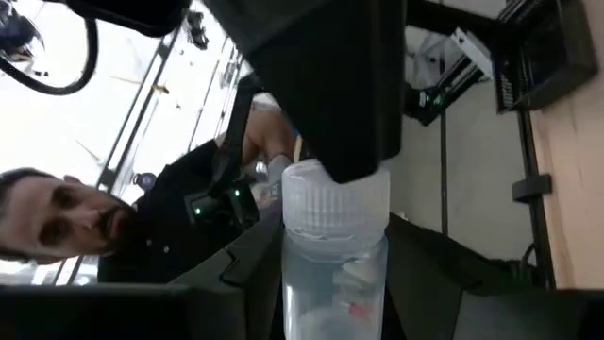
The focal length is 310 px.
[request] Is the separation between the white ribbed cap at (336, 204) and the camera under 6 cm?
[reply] No.
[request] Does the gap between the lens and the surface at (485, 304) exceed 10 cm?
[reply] No.
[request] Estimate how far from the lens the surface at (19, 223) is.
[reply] Around 45.5 cm.
